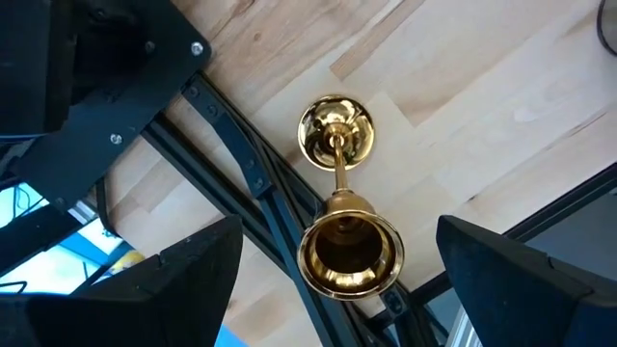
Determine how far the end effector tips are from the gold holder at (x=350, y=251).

0.8 cm

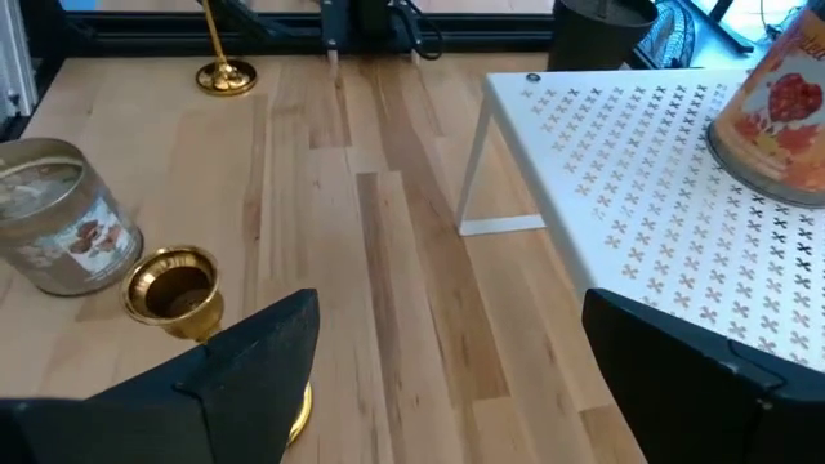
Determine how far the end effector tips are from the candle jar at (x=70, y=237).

29.1 cm

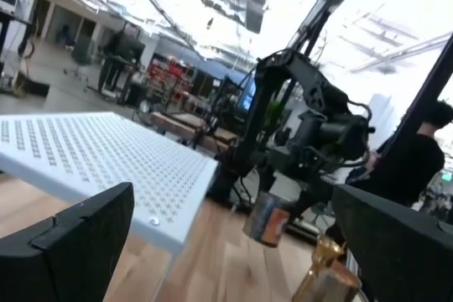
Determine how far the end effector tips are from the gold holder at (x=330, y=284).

41.4 cm

